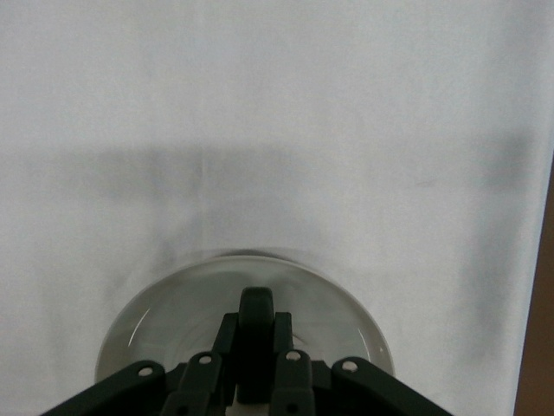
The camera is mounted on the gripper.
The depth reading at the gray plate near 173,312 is 203 mm.
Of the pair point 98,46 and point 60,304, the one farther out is point 60,304.
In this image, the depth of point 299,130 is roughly 193 mm.
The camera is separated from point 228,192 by 200 mm.
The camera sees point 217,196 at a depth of 200 mm.
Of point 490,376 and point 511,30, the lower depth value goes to point 511,30.
